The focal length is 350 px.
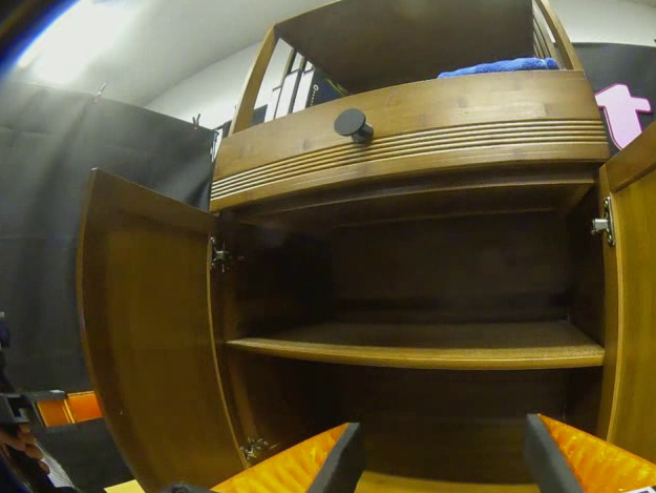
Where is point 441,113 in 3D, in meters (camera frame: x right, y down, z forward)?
(0.128, -0.194, 0.376)

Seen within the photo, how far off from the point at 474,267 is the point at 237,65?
1.88 metres

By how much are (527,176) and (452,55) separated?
60.9 cm

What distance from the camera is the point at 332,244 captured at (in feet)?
2.98

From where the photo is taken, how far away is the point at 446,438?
655 mm

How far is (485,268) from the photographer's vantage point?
70.5 cm

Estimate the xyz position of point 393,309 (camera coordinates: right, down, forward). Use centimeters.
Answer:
(15.8, 17.6, 80.5)

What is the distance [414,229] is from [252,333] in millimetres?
466

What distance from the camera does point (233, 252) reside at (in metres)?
0.62

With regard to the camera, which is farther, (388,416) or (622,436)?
(388,416)

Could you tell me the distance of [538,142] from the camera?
1.020 ft

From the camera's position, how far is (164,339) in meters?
0.46

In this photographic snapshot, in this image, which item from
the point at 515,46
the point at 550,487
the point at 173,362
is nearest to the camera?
the point at 550,487

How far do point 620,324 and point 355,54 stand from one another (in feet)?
2.87

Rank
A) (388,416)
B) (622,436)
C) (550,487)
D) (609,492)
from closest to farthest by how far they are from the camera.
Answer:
(609,492) → (550,487) → (622,436) → (388,416)

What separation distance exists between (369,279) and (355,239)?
0.12 m

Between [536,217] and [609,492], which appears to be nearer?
[609,492]

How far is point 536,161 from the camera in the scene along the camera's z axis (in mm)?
312

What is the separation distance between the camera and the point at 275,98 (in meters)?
0.67

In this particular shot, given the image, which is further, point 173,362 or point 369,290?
point 369,290

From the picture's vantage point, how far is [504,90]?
1.114ft

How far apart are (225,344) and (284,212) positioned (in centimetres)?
27.7

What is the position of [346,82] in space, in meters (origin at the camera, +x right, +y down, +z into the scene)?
(0.017, -0.542, 0.886)
